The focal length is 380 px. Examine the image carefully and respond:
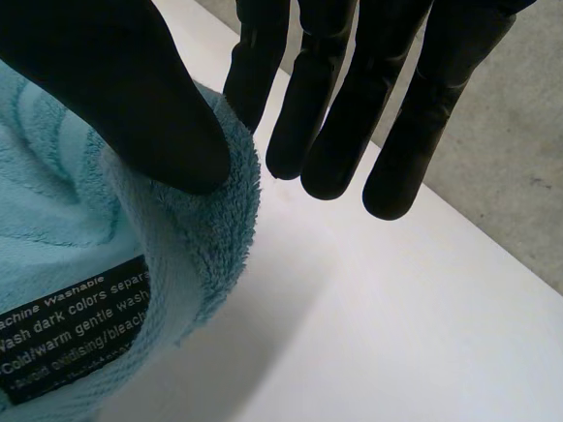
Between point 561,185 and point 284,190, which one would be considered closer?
point 284,190

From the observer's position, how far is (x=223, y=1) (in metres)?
0.707

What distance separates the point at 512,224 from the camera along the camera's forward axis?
60.1 cm

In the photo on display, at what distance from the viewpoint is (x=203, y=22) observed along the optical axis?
2.181 feet

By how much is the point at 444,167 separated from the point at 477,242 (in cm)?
13.1

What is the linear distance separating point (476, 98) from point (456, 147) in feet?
0.253

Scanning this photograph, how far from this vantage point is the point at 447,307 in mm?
379

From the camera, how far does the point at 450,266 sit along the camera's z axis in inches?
17.70

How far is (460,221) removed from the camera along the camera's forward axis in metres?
0.599

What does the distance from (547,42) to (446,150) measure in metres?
0.187

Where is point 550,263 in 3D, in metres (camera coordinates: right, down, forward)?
(0.413, 0.081, 0.594)

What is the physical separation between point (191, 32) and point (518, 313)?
60.3cm

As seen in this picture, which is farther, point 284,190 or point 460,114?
point 460,114

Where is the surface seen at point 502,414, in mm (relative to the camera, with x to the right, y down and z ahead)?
(175, 162, 307)

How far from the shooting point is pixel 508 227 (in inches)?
23.84

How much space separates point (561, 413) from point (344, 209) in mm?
264

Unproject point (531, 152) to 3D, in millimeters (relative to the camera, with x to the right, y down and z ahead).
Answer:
(363, -85, 561)

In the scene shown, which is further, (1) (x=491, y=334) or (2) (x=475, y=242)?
(2) (x=475, y=242)

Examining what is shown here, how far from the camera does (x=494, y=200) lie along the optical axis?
60.2 centimetres

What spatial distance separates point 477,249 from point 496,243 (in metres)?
0.097

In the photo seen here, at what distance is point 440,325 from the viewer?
13.80 inches
